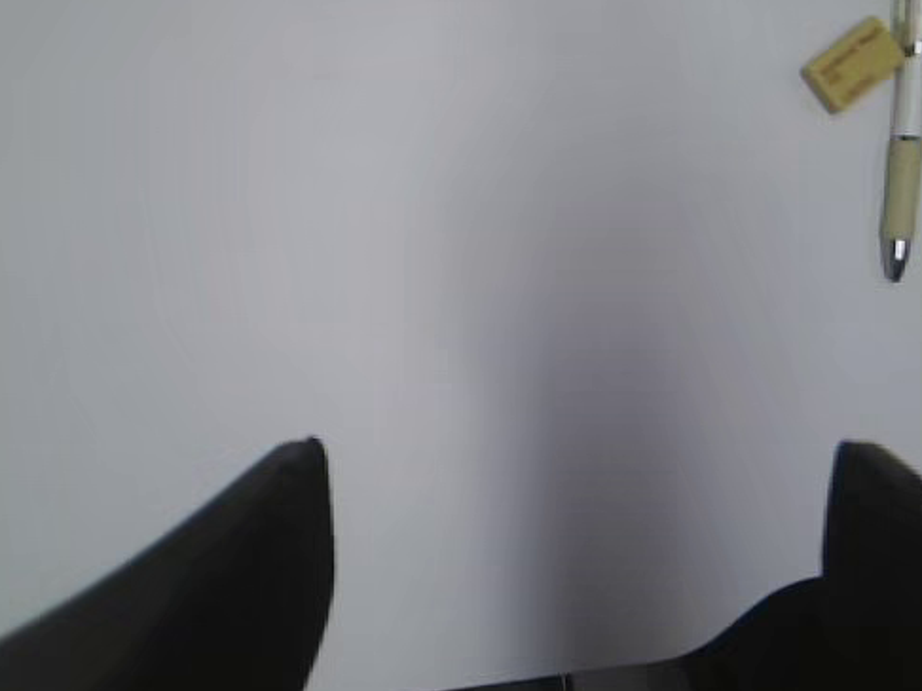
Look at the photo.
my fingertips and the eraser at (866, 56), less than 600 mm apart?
Yep.

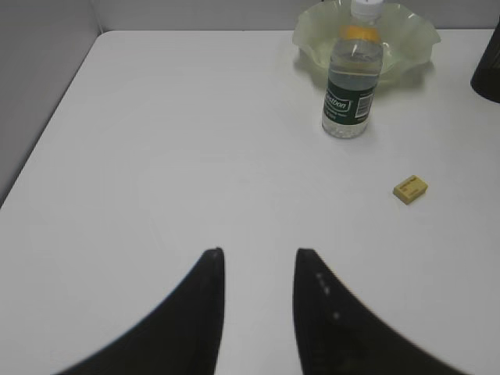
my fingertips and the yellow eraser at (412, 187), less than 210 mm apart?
Nope.

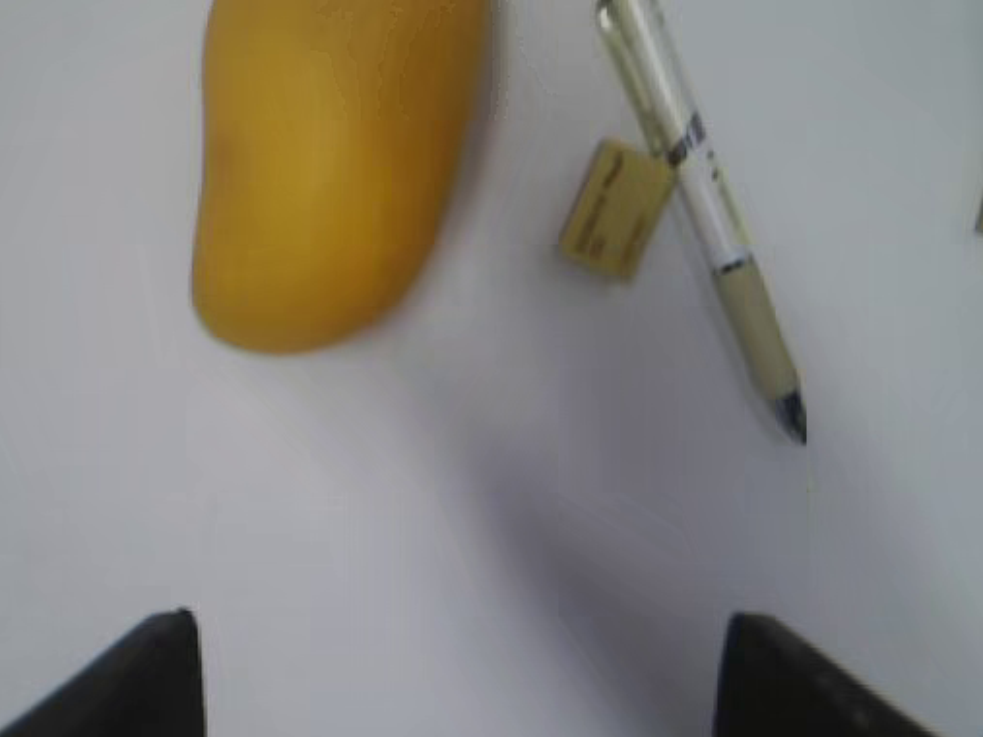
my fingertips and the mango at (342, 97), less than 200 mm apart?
Yep.

